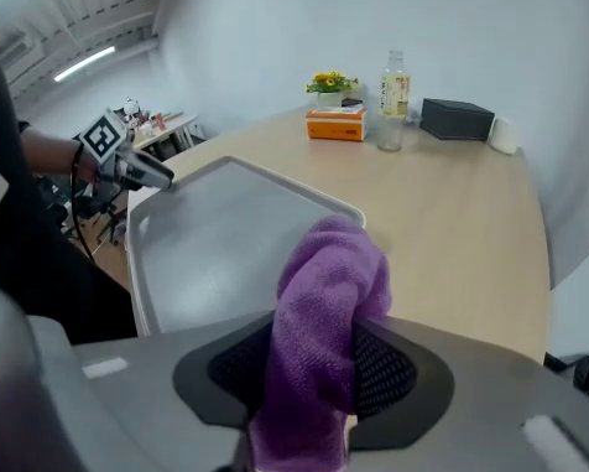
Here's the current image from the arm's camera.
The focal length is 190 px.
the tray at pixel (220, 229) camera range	26.9 centimeters
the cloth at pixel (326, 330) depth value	8.3 centimeters
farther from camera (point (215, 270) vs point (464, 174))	Point (464, 174)
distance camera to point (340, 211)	23.5 centimeters
